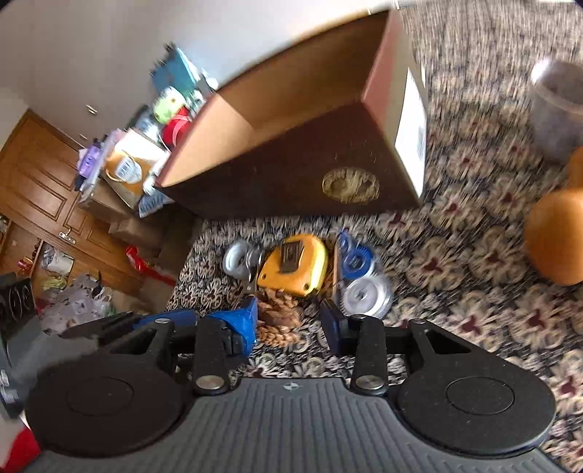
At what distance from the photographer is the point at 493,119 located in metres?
0.188

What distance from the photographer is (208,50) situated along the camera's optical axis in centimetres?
72.9

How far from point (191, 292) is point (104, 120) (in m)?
1.659

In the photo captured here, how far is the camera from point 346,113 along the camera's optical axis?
13.3cm

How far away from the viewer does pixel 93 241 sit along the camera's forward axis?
202.5cm

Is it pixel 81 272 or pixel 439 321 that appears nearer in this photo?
pixel 439 321

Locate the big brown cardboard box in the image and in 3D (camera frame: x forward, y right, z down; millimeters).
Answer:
(291, 174), at (194, 0, -46)

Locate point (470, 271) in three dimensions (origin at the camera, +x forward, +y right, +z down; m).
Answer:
(0.157, 0.124, 0.024)

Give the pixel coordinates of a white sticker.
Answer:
(411, 145)

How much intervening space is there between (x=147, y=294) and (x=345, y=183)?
2480 millimetres

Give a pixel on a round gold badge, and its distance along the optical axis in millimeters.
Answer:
(350, 184), 190 millimeters

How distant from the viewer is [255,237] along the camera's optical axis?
1.044 feet

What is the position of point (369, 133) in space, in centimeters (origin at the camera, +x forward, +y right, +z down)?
(14.2, 4.4, -5.9)

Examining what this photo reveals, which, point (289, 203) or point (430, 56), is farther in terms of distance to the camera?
point (430, 56)

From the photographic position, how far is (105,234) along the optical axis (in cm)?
210.1

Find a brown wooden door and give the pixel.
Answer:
(40, 189)

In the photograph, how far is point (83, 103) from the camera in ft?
3.898

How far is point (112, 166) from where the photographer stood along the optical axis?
2.498 feet

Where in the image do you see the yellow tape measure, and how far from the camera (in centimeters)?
(293, 263), 23.2 centimeters

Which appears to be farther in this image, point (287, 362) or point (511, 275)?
point (287, 362)

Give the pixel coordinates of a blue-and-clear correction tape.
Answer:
(359, 280)

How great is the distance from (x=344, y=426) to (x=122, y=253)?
2707 millimetres

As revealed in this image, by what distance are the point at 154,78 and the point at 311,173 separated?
3.515 feet
